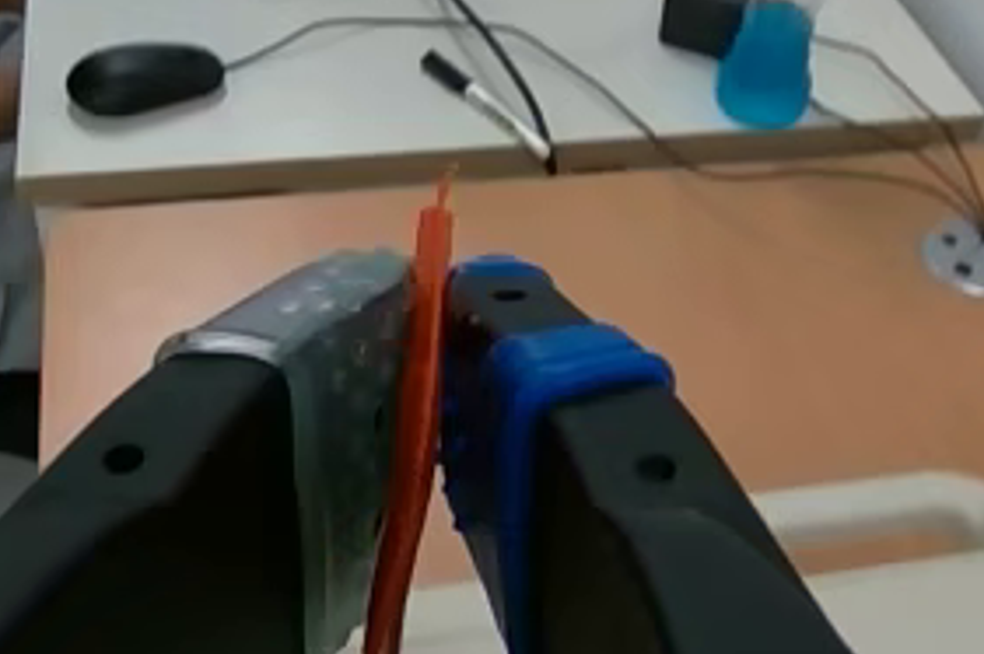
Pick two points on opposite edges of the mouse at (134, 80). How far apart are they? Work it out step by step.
Real size ≈ 10.1 cm
Opposite edges: (67, 89), (220, 69)
Size in the image = √((220 − 67)² + (89 − 69)²) = 154 px
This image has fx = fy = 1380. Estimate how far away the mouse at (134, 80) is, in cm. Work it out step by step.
Distance from the camera = focal length × real size ÷ size in the image = 1380 × 10.1 ÷ 154 = 90.5 cm
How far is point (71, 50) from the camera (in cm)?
96.8
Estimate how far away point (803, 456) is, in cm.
77.6
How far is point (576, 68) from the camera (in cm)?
101.4
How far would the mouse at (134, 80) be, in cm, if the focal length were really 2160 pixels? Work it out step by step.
Distance from the camera = focal length × real size ÷ size in the image = 2160 × 10.1 ÷ 154 = 141.7 cm
